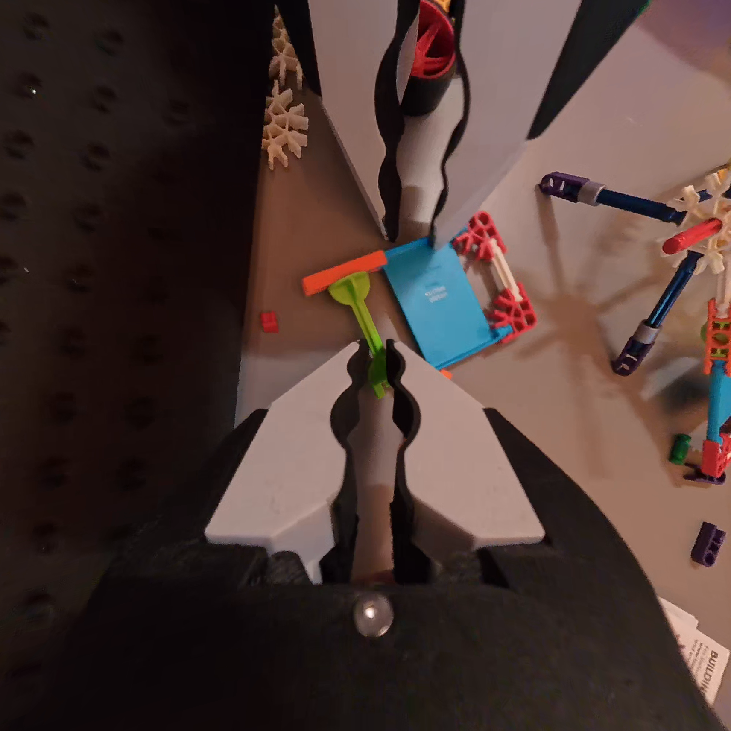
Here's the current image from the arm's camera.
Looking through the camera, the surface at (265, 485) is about 7 cm away.
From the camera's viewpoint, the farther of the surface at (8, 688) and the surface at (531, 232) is the surface at (531, 232).
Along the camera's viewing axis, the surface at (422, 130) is 18 cm out.
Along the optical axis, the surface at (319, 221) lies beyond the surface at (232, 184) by 2 cm.
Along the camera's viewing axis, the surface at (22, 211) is 12 cm out.
